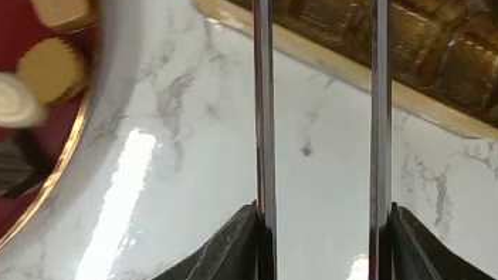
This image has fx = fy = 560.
Q1. If you stood in front of the camera, facing it, which way, right or left, would you turn your head to look straight at the gold tin located at <483, 57>?
A) right
B) left
A1. B

Q2. If the image were mirrored left to right before planning, on which side, right or left, would the gold tin located at <483, 57> appear?
A) left
B) right
A2. A

